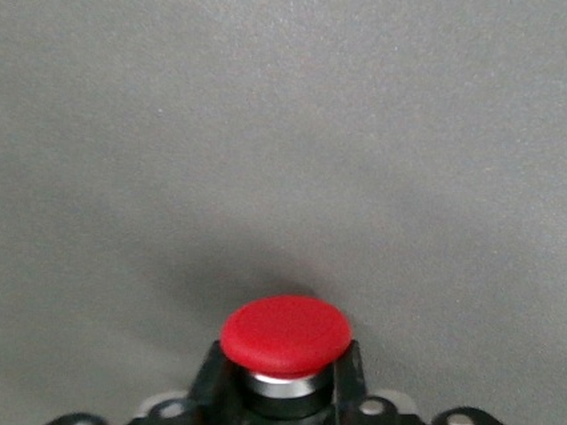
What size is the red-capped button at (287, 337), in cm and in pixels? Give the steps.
Real size: about 3.8 cm
Opposite edges: (221, 337), (350, 337)
Apparent size = 350 - 221 = 129 px
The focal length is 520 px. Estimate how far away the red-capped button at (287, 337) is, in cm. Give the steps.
Depth = focal length * real size / apparent size = 520 * 3.8 / 129 = 15.3 cm
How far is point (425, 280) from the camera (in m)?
0.17
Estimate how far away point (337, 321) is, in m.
0.16
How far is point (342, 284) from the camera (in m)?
0.17
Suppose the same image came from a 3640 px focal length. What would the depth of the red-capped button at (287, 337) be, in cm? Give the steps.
Depth = focal length * real size / apparent size = 3640 * 3.8 / 129 = 107.2 cm
